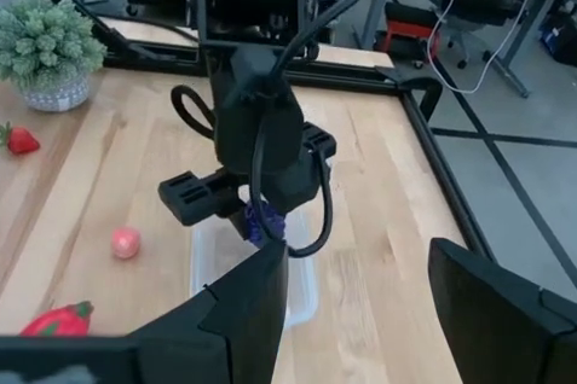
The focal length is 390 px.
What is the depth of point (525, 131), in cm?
251.6
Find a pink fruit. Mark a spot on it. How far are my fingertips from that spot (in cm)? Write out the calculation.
Where the fingertips would meet: pixel (358, 256), depth: about 10.9 cm
Pink fruit: pixel (126, 239), depth: about 41.9 cm
Ahead = object depth - fingertip depth = 41.9 - 10.9 = 31.0 cm
Right of the fingertips: about -21.8 cm
Down from the fingertips: about 3.5 cm
Distance = sqrt(ahead^2 + right^2 + down^2) = sqrt(31.0^2 + (-21.8)^2 + 3.5^2) = 38.1 cm
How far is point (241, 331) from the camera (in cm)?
6.4
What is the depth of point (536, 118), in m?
2.65
